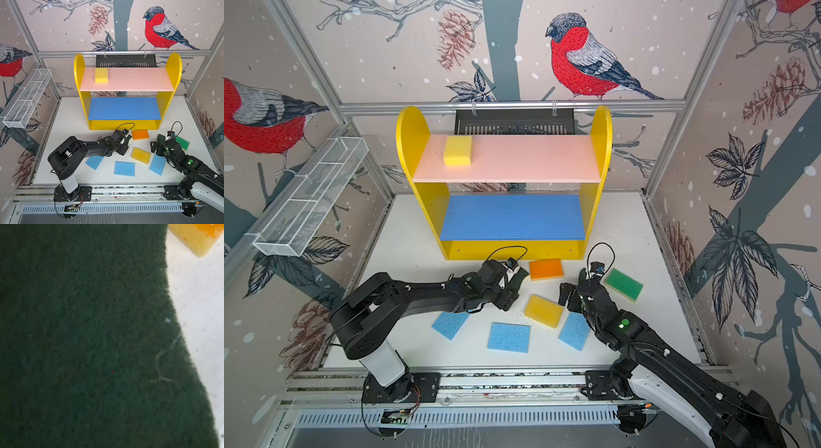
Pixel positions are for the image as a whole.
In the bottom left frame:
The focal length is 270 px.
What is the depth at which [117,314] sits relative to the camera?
0.093 metres

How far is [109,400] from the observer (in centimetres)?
8.9

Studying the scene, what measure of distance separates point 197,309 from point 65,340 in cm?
5.5

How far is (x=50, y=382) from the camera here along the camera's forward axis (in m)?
0.089

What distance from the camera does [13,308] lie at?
0.092 m

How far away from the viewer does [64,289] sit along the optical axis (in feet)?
0.305

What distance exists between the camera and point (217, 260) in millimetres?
111

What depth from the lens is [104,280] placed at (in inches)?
3.72

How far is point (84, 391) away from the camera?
0.292 feet

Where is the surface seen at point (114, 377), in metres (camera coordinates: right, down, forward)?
(0.001, 0.012, 0.090)

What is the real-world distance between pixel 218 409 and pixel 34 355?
72 mm

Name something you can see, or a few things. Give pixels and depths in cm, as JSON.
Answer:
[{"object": "wavy sponge", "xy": [90, 365], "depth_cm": 9.0}]

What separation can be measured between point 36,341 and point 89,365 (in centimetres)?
1.9

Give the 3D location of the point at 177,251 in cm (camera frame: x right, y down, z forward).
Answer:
(2.8, -3.4, 11.1)

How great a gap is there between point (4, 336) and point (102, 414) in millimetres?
41
